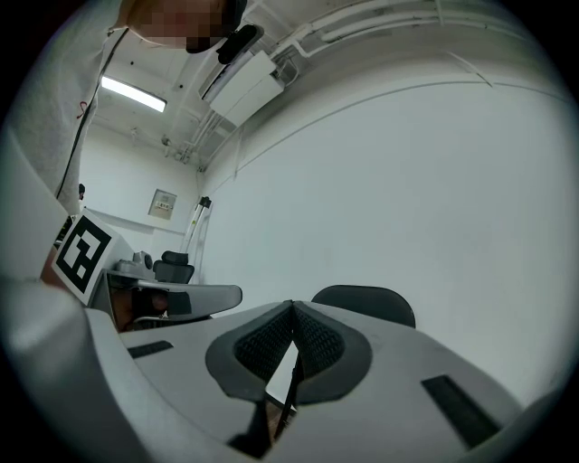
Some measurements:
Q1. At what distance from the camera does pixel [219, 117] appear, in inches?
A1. 61.4 in.

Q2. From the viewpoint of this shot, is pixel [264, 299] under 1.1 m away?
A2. Yes

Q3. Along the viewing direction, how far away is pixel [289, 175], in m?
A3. It's 0.932 m away.

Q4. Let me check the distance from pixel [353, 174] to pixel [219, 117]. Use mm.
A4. Around 2208 mm, point to point.

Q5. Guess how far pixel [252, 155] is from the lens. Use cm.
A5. 140.0 cm, roughly.

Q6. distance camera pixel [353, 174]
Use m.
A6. Close to 0.637 m.

